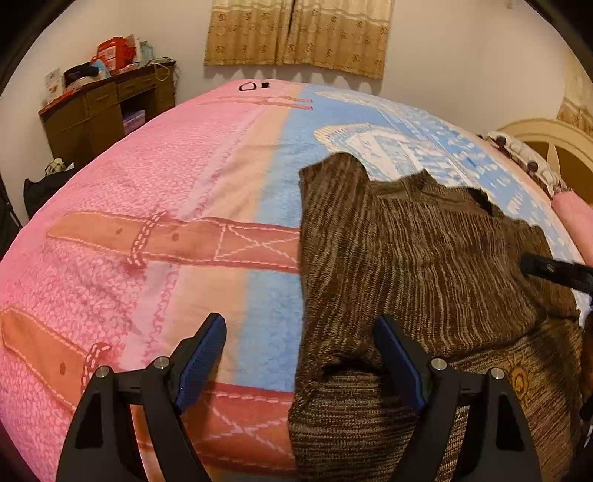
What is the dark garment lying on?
The dark garment is lying on the bed, on top of the colourful sheet.
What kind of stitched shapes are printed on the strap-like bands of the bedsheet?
The strap-like bands show white stitching lines, including X-shaped crosses.
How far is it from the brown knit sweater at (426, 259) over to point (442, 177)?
21.9 centimetres
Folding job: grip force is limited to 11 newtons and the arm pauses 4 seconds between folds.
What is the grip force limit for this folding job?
The grip force is limited to 11 newtons.
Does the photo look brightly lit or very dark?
The photo looks brightly lit, with the sheet and the wall clearly visible.
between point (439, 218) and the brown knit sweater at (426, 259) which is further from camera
point (439, 218)
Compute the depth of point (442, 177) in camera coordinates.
28.7 centimetres
